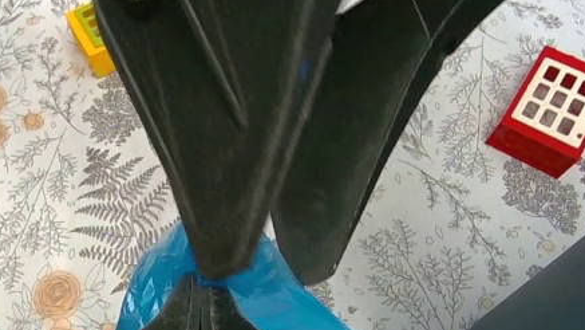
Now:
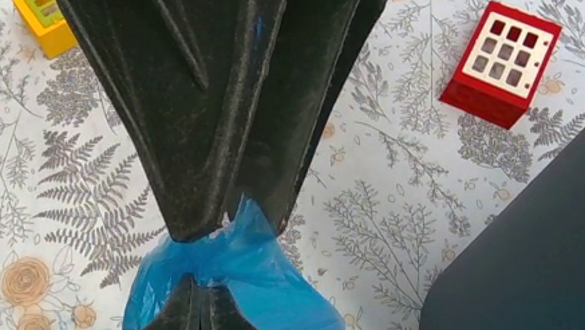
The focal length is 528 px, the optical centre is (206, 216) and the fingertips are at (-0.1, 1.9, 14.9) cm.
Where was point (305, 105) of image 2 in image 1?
[363, 157]
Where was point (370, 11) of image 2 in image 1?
[429, 69]
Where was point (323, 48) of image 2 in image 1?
[382, 105]
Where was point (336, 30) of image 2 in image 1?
[396, 88]
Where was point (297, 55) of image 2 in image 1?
[356, 110]
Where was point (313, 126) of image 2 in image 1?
[369, 177]
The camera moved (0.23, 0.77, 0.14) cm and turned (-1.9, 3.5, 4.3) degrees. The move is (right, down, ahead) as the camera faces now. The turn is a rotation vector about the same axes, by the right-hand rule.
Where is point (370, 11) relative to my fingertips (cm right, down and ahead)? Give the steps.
Same point in image 1: (429, 69)
Lens distortion: small
Without the rotation = (429, 69) rotated by (1.9, -3.5, -4.3) degrees = (382, 39)
Shift in y = 39 − 11 = 28 px
Pixels from centre = 39 − 216 = -177 px
Depth = (focal length × move down − pixels from centre × move ahead) / shift = (528 × 0.77 − (-177) × 0.14) / 28 = (406.56 − (-24.78)) / 28 = 431.34 / 28 = 15.4 cm
Right of the camera = (x − centre x) × depth / focal length = (370 − 206) × 15.4 / 528 = 4.8 cm
Down from the camera = (y − centre y) × depth / focal length = (11 − 216) × 15.4 / 528 = -6.0 cm
From the fingertips = (right, down, depth) − fingertips = (4.8, -6.0, 15.4) − (-0.1, 1.9, 14.9) = (4.9, -7.9, 0.5) cm
If I closed now, would that point be between the fingertips? no
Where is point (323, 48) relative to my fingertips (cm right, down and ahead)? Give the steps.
Same point in image 1: (382, 105)
Lens distortion: small
Without the rotation = (382, 105) rotated by (1.9, -3.5, -4.3) degrees = (339, 77)
Shift in y = 77 − 48 = 29 px
Pixels from centre = 77 − 216 = -139 px
Depth = (focal length × move down − pixels from centre × move ahead) / shift = (528 × 0.77 − (-139) × 0.14) / 29 = (406.56 − (-19.46)) / 29 = 426.02 / 29 = 14.7 cm
Right of the camera = (x − centre x) × depth / focal length = (323 − 206) × 14.7 / 528 = 3.3 cm
Down from the camera = (y − centre y) × depth / focal length = (48 − 216) × 14.7 / 528 = -4.7 cm
From the fingertips = (right, down, depth) − fingertips = (3.3, -4.7, 14.7) − (-0.1, 1.9, 14.9) = (3.4, -6.6, -0.2) cm
If I closed now, would that point be between the fingertips? no
